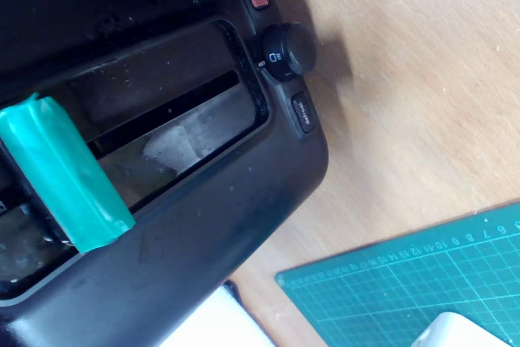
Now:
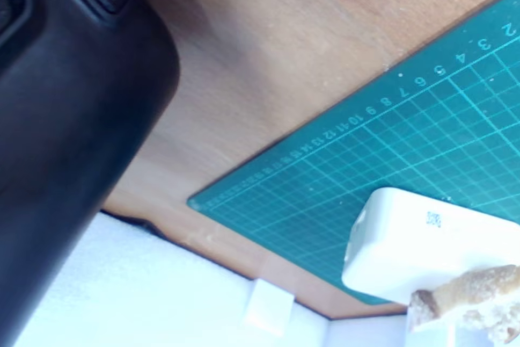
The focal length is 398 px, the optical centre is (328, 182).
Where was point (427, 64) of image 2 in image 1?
[510, 218]
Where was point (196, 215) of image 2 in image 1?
[277, 290]
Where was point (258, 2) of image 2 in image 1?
[392, 145]
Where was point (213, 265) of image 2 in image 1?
[270, 344]
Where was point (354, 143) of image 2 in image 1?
[435, 264]
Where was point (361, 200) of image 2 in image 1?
[428, 318]
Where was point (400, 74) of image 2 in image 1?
[485, 220]
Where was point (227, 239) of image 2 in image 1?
[293, 321]
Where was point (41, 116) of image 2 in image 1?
[252, 182]
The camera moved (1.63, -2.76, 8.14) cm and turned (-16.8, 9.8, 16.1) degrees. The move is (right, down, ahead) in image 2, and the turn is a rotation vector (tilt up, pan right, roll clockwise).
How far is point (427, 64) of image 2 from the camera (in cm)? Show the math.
Match in image 1: (510, 218)
Lens distortion: small
With the camera's turn undone = (510, 218) rotated by (16.8, -9.8, -16.1) degrees = (424, 61)
Shift in x = 424 - 427 = -3 px, too small to triangulate
Depth: about 25.5 cm
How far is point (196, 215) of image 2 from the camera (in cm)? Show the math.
Match in image 1: (277, 290)
Lens distortion: small
With the camera's turn undone = (277, 290) rotated by (16.8, -9.8, -16.1) degrees = (225, 193)
Shift in x = 225 - 196 = 29 px
Pixels from centre = 225 - 328 = -103 px
Depth = (focal length * move right - pixels from centre * move ahead) / shift = (398 * 1.63 - (-103) * 8.14) / 29 = (648.74 - (-838.42)) / 29 = 1487.16 / 29 = 51.3 cm
